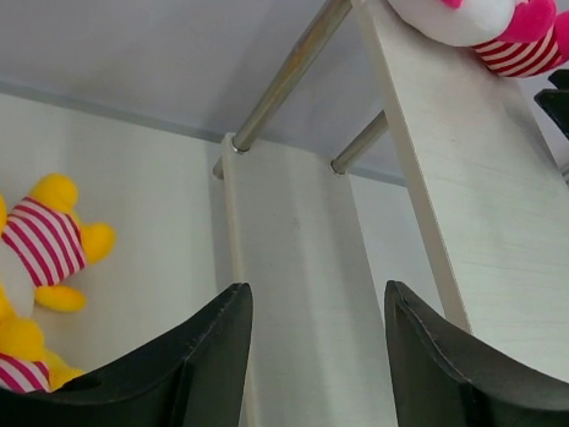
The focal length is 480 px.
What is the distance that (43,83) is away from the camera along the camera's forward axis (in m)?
0.621

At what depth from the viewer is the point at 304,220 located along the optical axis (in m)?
0.636

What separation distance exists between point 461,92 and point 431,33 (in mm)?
55

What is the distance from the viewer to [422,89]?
37.1 cm

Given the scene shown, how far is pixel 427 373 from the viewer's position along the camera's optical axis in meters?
0.087

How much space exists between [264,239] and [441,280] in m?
0.327

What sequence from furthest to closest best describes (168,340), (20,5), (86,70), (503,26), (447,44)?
(86,70) → (20,5) → (447,44) → (503,26) → (168,340)

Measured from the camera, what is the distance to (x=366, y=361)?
0.568 metres

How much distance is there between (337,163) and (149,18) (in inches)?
12.28

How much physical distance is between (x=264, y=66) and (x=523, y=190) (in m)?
0.392

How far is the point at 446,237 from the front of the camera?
29.0 cm

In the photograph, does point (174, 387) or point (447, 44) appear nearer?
point (174, 387)

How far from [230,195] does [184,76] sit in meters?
0.176

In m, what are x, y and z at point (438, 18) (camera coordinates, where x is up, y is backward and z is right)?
(0.154, -0.377, 0.122)

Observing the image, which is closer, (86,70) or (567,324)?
(567,324)

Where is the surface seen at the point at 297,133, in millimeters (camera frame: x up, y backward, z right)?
(127, -773, 22)

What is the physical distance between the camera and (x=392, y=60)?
14.51 inches

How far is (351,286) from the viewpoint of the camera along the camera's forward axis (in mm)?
617

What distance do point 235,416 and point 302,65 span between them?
457mm

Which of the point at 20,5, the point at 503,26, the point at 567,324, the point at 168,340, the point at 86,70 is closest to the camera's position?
the point at 168,340

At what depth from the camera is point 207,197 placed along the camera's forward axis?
0.662 m

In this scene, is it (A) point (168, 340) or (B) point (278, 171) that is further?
(B) point (278, 171)

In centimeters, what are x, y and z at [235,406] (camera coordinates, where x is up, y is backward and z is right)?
(-4.9, -11.9, -1.2)
